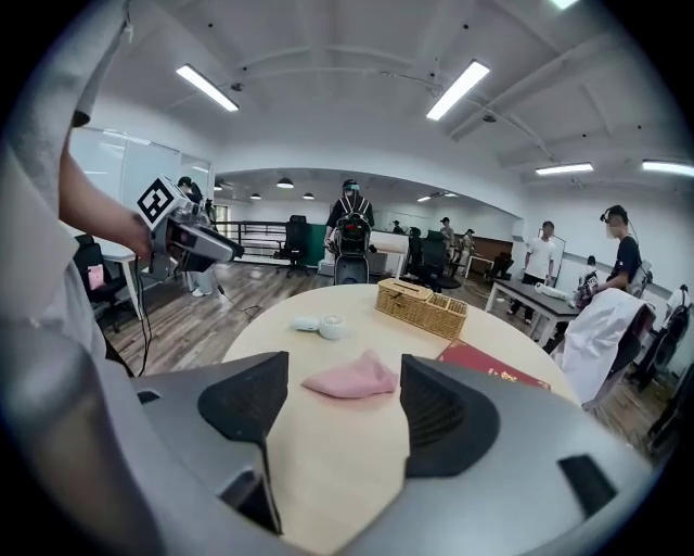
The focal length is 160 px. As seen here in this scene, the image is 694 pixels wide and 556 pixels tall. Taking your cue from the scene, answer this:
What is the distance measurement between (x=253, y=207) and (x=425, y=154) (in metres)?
4.92

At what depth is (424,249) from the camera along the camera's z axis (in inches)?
98.71

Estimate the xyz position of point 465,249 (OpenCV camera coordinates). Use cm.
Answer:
(379.3, -81.0, 451.5)

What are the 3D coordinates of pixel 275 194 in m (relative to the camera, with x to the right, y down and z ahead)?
(-2.181, -2.456, 4.522)

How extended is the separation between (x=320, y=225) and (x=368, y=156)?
1.76m

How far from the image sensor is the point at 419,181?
3.10 m

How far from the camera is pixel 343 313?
1.832 feet

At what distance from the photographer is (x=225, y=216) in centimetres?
424.8

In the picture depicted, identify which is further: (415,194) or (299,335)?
(415,194)

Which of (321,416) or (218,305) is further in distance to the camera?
(218,305)

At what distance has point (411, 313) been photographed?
516mm

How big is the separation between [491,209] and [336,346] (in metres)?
5.83

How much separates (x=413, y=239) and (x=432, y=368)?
124.63 inches

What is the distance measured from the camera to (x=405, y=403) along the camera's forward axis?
0.254 feet

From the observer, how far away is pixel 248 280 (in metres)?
2.69

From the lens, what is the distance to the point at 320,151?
2887 millimetres

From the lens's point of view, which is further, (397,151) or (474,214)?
(474,214)
